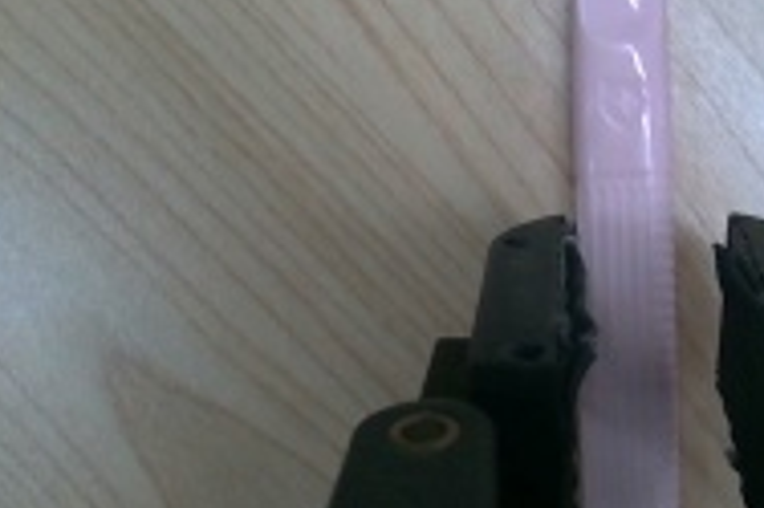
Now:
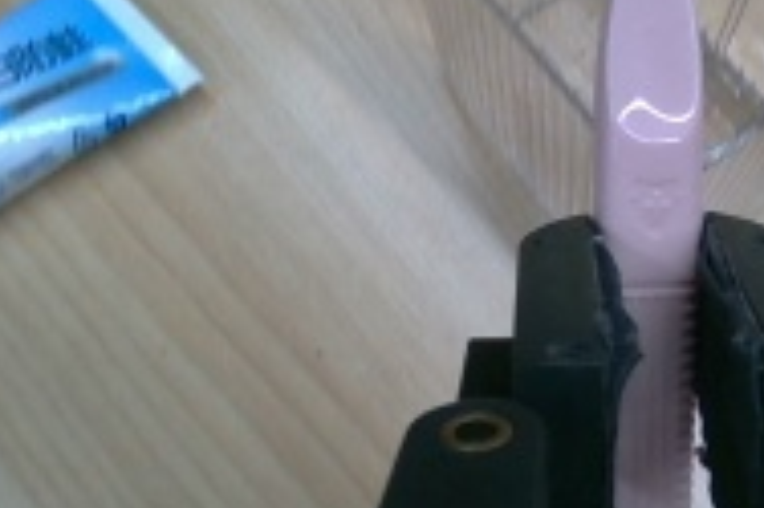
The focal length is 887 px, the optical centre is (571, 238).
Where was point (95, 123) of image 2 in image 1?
out of view
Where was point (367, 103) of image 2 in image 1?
out of view
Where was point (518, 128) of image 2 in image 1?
out of view
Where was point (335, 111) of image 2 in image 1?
out of view
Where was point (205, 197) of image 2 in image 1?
out of view
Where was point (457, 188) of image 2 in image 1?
out of view
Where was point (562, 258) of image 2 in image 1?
on the gripper
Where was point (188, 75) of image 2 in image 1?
out of view
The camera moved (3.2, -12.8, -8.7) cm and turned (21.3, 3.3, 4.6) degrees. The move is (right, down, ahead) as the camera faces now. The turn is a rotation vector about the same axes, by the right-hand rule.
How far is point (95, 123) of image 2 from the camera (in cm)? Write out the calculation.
In image 1: out of view, so can't triangulate
Depth ≈ 25.8 cm
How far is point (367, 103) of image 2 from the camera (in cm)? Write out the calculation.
In image 1: out of view, so can't triangulate
Depth ≈ 27.8 cm
